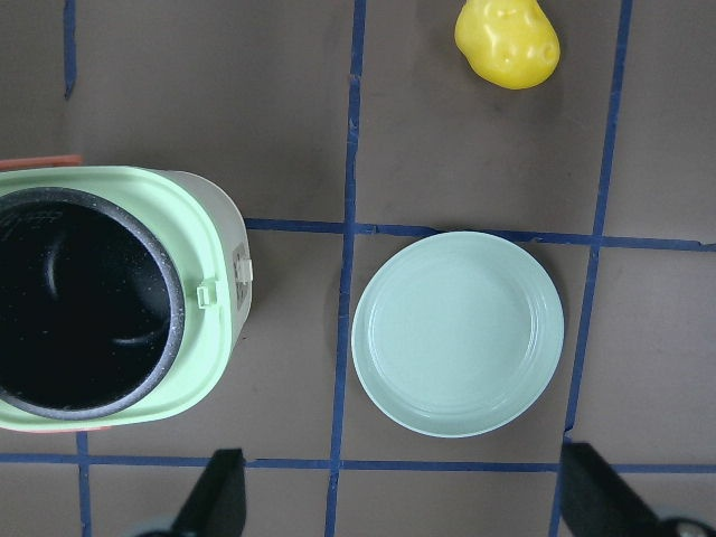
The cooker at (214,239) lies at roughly 12.3 inches from the camera.
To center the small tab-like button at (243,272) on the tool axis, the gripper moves 3.9 inches left and 1.4 inches up.
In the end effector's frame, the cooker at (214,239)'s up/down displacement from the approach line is 2.4 inches up.
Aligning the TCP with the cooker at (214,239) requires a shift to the left.
